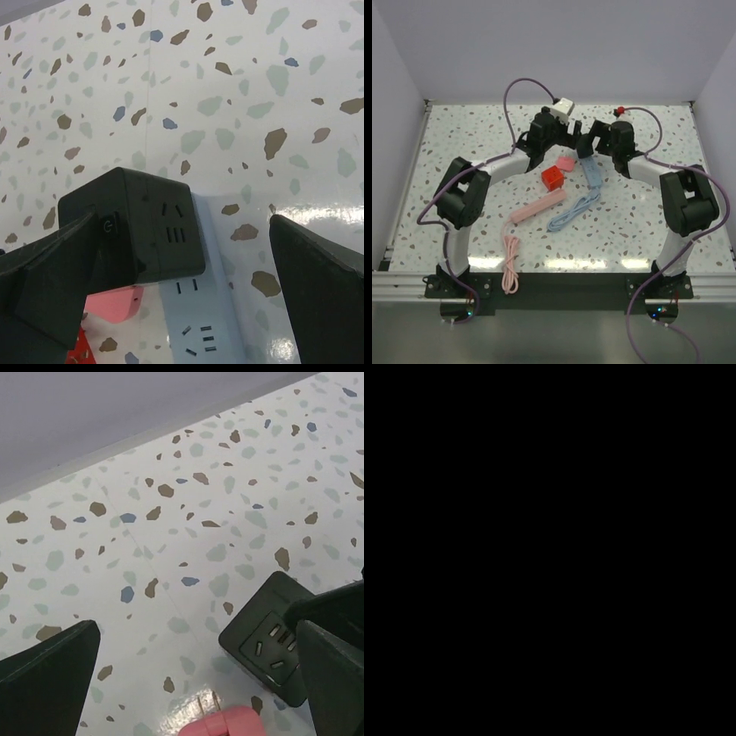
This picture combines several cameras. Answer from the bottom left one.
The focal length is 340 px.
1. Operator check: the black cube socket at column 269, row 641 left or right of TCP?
right
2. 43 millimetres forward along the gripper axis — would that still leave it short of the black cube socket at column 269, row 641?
no
